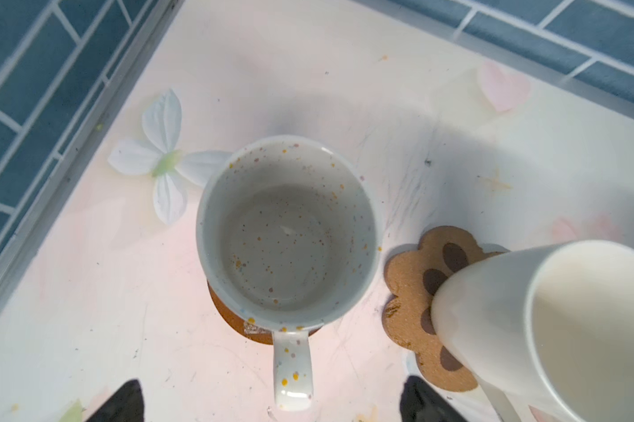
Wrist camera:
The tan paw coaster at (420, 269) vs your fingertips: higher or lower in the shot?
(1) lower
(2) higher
(2) higher
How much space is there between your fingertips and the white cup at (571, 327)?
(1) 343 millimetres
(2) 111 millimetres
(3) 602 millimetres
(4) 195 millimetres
(4) 195 millimetres
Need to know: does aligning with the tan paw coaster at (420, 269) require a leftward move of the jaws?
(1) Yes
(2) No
(2) No
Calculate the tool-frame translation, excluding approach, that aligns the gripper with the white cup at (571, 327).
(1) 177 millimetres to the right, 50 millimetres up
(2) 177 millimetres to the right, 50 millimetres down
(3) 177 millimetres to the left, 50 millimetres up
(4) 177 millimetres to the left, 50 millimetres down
(2) 177 millimetres to the right, 50 millimetres down
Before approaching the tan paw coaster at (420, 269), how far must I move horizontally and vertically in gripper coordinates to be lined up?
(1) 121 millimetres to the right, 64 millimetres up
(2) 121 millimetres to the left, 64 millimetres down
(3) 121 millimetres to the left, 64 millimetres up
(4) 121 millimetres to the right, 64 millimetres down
(4) 121 millimetres to the right, 64 millimetres down
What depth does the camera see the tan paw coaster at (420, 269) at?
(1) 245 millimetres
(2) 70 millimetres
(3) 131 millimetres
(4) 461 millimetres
(1) 245 millimetres
